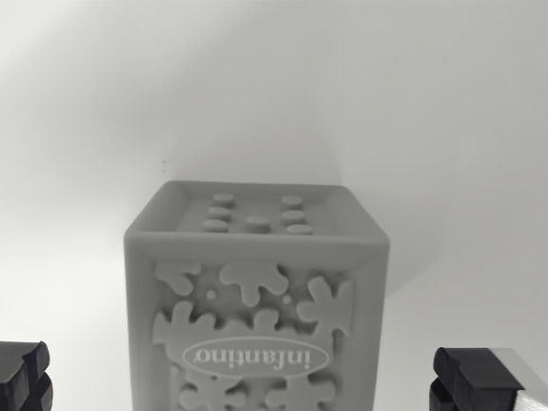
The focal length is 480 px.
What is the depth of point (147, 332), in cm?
10.7
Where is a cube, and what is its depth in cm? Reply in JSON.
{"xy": [256, 280], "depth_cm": 10.4}
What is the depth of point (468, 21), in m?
0.133
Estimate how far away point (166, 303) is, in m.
0.106
